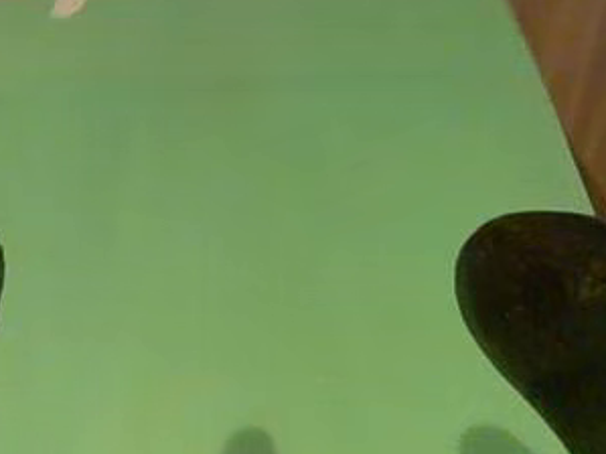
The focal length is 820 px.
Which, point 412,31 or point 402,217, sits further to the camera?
point 412,31

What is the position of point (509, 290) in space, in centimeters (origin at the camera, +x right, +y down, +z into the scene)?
(2.3, 0.7, 9.7)

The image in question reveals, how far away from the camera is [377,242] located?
319 millimetres

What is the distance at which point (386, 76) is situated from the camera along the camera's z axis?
39.2 centimetres

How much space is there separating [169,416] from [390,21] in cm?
24.1

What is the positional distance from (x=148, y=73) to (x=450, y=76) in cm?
14.6

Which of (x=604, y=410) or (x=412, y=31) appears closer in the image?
(x=604, y=410)

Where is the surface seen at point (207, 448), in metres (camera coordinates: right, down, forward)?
(-0.031, 0.071, 0.264)

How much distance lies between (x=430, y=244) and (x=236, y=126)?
10.9 centimetres

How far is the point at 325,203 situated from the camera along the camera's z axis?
33.6 cm

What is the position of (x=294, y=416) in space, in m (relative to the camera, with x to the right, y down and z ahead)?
(-0.003, 0.061, 0.269)

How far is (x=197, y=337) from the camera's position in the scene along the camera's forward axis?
0.961ft

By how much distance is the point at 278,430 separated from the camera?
266 millimetres

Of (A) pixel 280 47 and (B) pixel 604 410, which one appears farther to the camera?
(A) pixel 280 47

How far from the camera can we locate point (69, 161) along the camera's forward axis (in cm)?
36.4

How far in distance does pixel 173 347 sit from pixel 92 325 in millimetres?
34

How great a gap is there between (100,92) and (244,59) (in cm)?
7.4

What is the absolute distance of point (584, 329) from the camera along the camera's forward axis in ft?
0.283

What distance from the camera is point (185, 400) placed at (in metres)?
0.276

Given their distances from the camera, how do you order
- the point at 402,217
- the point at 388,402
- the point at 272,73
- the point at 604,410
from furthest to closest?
the point at 272,73 > the point at 402,217 > the point at 388,402 > the point at 604,410

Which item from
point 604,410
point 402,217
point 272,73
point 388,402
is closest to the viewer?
point 604,410

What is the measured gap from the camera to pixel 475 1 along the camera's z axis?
43.2 centimetres

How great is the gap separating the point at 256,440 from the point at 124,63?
22.7 cm
